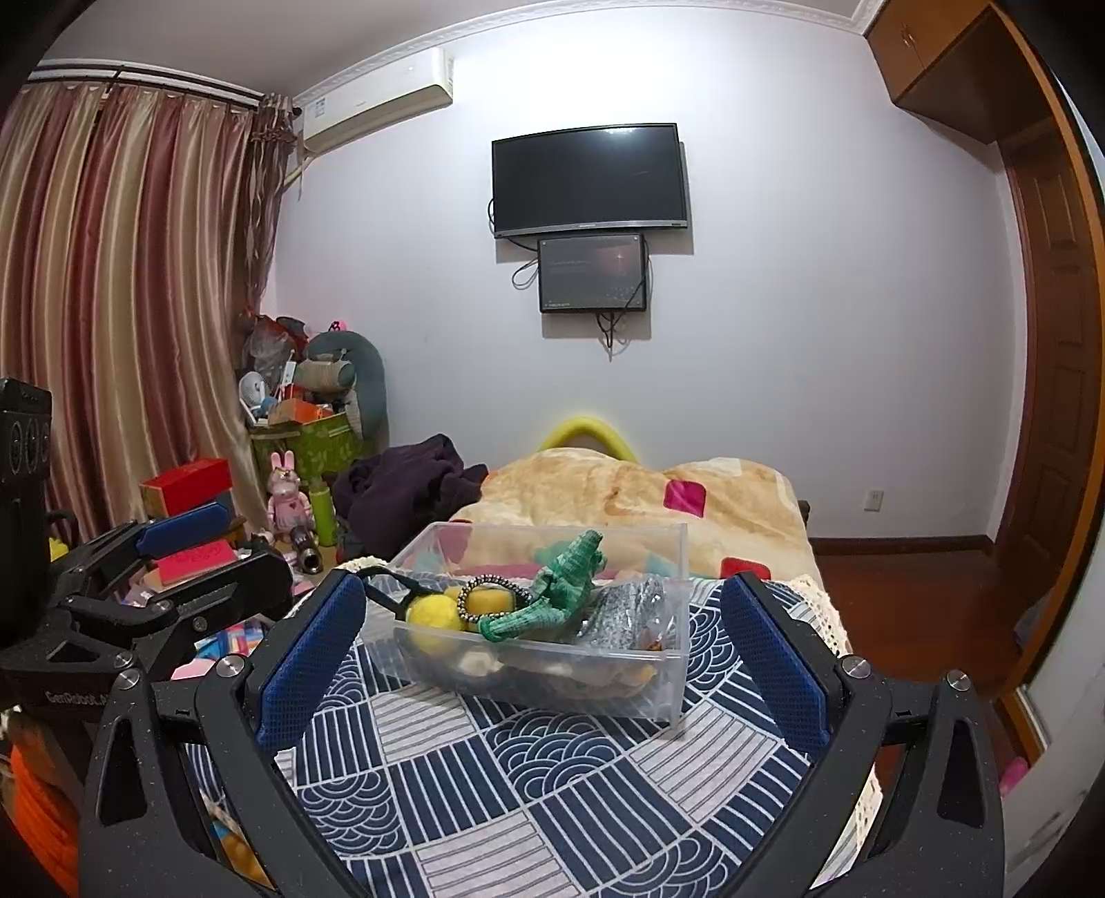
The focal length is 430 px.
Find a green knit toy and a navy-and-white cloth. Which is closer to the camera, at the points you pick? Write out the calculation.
Green knit toy: pixel (561, 584), depth: about 26.0 cm
Navy-and-white cloth: pixel (435, 793), depth: about 20.6 cm
Comparison: 20.6 < 26.0
Closer: navy-and-white cloth
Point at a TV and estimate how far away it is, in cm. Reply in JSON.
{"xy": [615, 176], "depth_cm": 129.8}
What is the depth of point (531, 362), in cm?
167.0
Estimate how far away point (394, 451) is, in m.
1.009
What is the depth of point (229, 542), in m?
1.010
